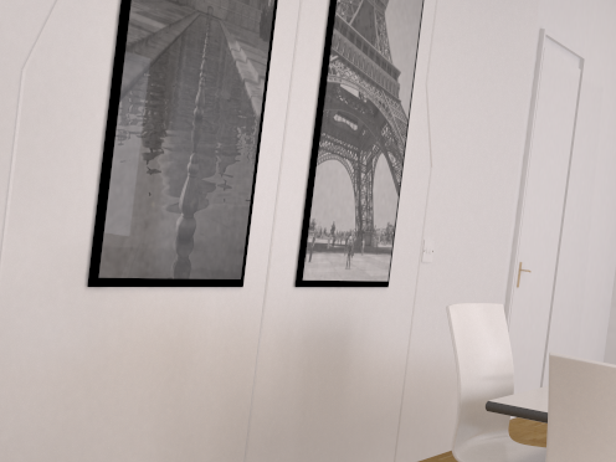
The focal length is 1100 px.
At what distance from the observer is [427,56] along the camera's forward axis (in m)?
5.01

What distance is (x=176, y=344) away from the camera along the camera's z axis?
3669 mm

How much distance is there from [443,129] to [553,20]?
2.01m

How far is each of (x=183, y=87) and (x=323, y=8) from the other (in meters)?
0.91

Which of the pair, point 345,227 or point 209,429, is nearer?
point 209,429

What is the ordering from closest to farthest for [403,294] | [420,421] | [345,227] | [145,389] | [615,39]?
1. [145,389]
2. [345,227]
3. [403,294]
4. [420,421]
5. [615,39]

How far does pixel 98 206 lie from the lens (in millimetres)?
3268

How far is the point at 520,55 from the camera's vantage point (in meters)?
5.99

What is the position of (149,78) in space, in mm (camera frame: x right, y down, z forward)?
(-472, -457, 3380)

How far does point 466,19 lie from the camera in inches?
210

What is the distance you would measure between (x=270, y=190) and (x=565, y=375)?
5.96 feet

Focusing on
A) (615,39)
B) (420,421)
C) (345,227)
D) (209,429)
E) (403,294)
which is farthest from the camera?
(615,39)

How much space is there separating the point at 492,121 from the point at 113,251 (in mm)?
2942

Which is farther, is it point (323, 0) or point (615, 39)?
point (615, 39)

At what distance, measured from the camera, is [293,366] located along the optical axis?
432 centimetres

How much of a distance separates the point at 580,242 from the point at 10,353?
5.57m

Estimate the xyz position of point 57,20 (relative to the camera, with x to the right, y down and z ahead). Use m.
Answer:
(-0.67, -0.57, 3.06)

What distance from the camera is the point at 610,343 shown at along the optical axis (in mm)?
8772

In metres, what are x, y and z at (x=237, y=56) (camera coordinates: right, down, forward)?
(-0.23, -0.58, 3.74)

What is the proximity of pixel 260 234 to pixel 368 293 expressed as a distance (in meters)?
0.92

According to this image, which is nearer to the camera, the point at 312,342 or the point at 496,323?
the point at 496,323

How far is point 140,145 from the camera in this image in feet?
11.1

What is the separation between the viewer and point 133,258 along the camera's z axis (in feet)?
11.2
